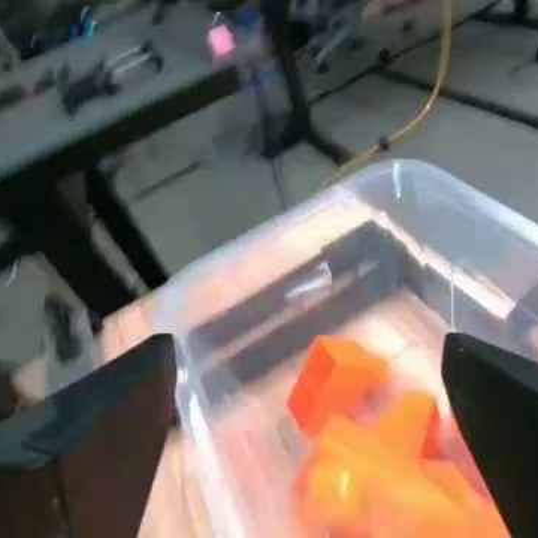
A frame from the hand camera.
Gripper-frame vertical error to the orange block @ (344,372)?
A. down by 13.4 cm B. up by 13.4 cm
A. down by 13.4 cm
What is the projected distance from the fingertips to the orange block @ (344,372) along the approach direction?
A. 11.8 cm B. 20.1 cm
B. 20.1 cm
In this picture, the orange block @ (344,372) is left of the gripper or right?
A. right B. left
A. right
